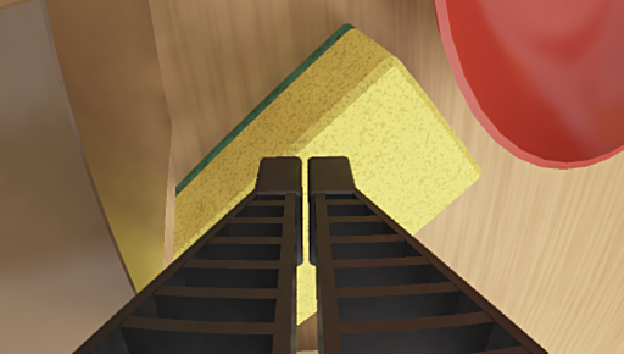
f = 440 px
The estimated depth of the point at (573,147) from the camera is 5.8 inches.
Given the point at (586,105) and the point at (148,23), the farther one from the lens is the point at (586,105).
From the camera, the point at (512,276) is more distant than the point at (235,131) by 3.8 inches.
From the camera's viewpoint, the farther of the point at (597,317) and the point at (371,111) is the point at (597,317).
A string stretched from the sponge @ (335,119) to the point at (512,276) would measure 7.4 inches.
